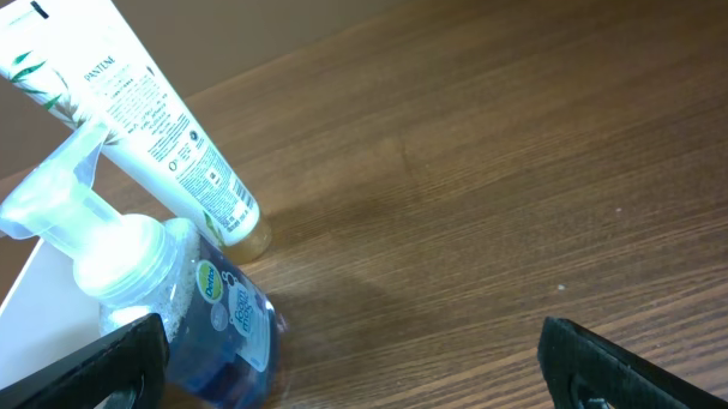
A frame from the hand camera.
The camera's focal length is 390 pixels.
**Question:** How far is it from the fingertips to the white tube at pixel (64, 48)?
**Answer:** 21.7 centimeters

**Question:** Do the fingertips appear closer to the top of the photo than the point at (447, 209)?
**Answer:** no

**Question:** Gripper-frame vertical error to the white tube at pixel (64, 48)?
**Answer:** 5.6 centimeters up

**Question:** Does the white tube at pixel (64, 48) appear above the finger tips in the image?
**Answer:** yes

